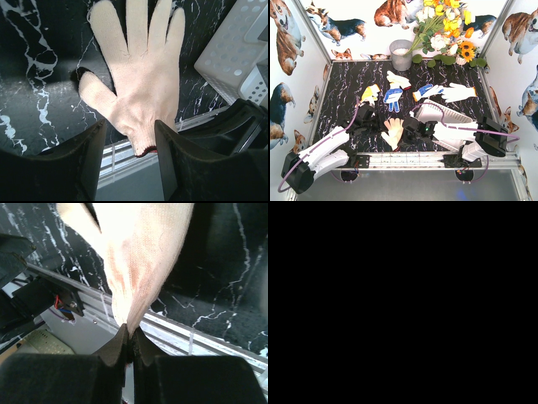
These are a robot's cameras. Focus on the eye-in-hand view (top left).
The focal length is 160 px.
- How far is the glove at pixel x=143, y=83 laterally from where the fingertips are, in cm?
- right 1.6 centimetres
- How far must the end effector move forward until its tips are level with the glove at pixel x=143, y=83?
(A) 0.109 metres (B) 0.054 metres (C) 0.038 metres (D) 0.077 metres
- D
